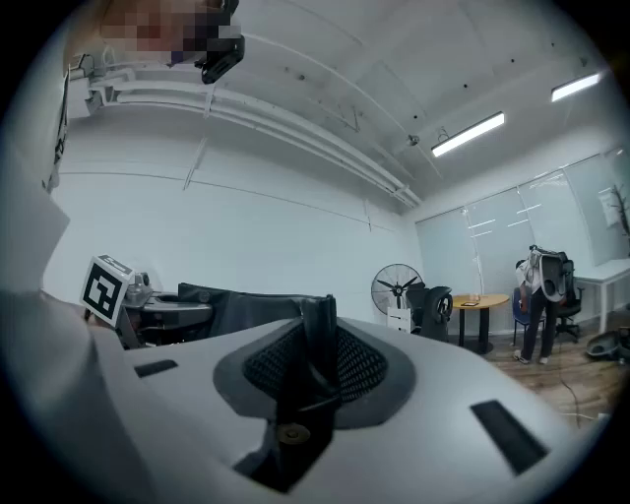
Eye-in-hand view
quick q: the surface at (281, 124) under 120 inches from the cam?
Yes.
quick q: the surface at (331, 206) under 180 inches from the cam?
Yes.
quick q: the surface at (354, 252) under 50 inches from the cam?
No.
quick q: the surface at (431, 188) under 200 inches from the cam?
Yes.
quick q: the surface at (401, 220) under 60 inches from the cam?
No.
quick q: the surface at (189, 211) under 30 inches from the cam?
No.
